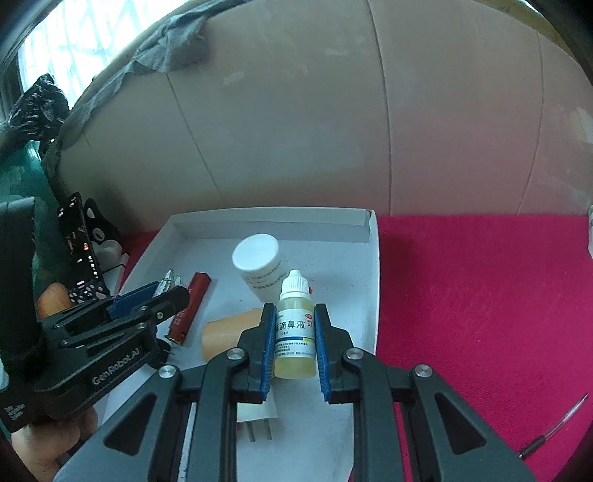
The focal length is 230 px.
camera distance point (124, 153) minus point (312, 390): 0.081 m
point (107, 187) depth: 0.272 m
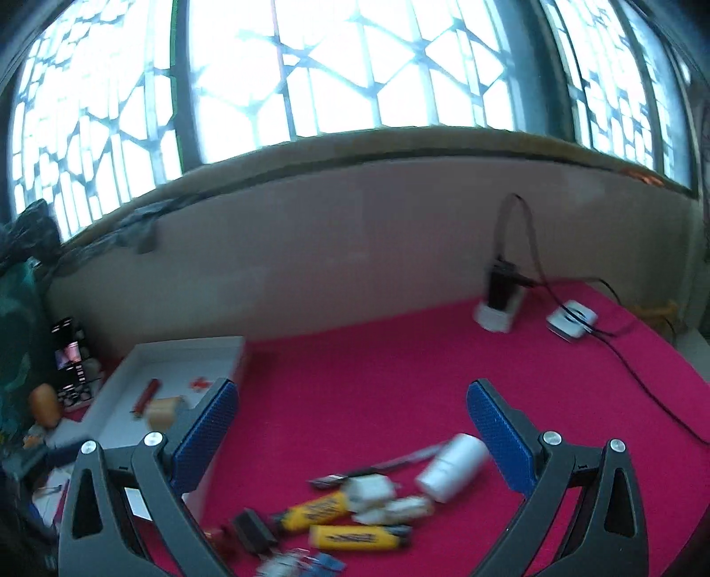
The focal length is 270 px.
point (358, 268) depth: 0.417 m
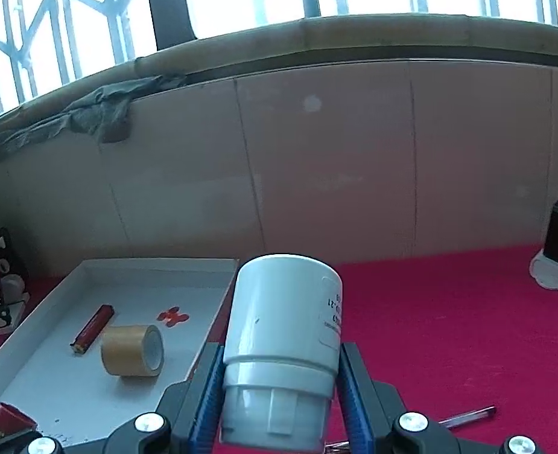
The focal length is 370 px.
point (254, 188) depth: 0.450 m
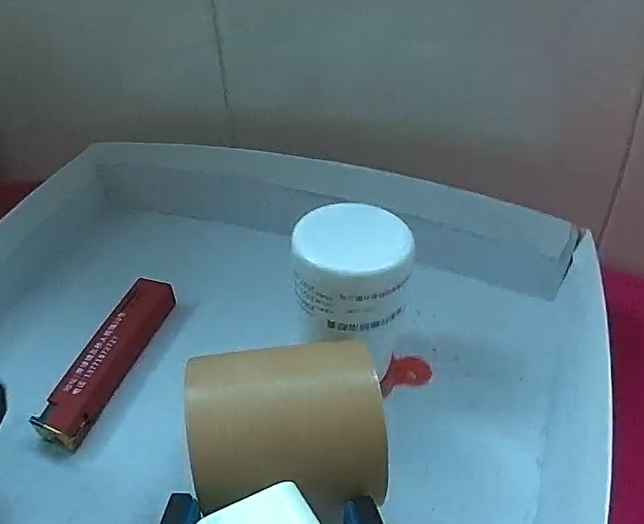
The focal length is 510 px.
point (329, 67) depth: 0.226 m
